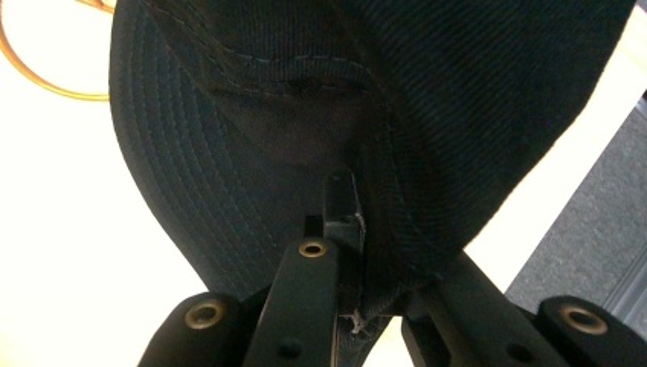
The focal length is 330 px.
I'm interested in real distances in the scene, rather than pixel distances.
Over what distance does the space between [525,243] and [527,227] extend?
1.5 cm

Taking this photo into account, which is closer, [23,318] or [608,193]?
[23,318]

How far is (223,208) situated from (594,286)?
1.25m

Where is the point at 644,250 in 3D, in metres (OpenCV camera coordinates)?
(0.997, 0.207, 1.023)

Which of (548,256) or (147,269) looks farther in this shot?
(548,256)

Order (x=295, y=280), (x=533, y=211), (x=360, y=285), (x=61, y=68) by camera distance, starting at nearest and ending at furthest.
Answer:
(x=295, y=280), (x=360, y=285), (x=61, y=68), (x=533, y=211)

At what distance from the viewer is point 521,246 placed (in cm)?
29.0

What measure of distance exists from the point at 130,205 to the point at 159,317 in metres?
0.09

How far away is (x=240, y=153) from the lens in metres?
0.14

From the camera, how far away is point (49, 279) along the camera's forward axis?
0.24 m

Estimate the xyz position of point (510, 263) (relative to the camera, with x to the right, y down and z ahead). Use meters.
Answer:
(0.163, 0.070, 0.287)

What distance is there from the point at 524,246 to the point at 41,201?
1.288 ft

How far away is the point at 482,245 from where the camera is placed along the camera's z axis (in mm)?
286

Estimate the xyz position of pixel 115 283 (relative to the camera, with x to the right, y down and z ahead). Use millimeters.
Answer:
(-154, 75, 245)

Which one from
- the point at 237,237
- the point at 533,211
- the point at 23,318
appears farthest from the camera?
the point at 533,211

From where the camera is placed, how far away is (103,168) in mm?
254

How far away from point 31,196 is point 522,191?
40.1 centimetres

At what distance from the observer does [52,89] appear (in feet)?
0.84

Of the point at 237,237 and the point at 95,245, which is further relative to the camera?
the point at 95,245

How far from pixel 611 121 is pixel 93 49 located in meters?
0.47

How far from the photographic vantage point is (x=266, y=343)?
5.1 cm

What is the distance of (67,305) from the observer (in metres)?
0.24

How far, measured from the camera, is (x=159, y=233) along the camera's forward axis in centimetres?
25.3
